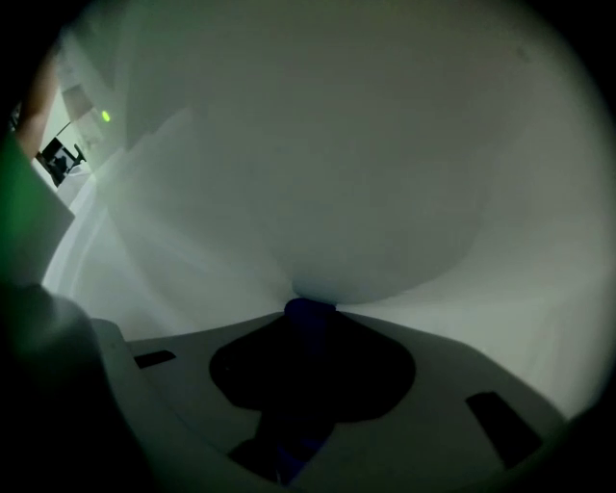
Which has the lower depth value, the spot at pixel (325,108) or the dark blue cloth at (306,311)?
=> The spot at pixel (325,108) is closer.
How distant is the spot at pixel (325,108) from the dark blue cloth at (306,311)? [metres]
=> It's about 0.127 metres.
